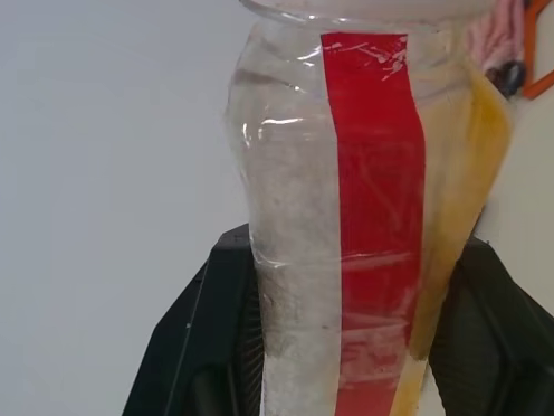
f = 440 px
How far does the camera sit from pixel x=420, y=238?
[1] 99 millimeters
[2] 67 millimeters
[2]
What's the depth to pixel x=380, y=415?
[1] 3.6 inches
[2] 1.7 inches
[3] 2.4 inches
[1]
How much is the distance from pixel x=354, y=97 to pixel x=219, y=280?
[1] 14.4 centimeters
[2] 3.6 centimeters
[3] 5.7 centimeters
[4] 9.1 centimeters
[2]
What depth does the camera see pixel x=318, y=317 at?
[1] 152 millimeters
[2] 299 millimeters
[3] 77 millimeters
[3]
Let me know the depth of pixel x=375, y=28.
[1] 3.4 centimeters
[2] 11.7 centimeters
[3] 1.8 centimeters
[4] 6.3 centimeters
[4]
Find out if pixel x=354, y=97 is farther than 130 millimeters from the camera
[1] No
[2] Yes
[1]
